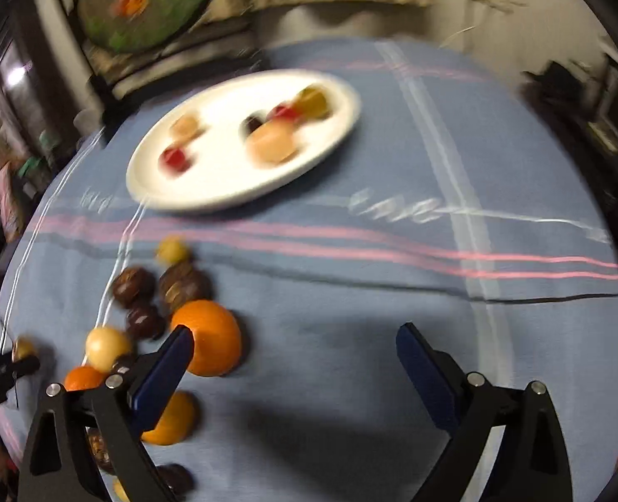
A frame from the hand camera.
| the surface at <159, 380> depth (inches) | 2.8 |
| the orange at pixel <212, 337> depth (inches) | 5.0 |
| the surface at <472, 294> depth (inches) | 5.7 |
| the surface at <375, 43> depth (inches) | 15.1 |
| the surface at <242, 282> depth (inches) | 7.0 |
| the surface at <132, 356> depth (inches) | 5.3 |
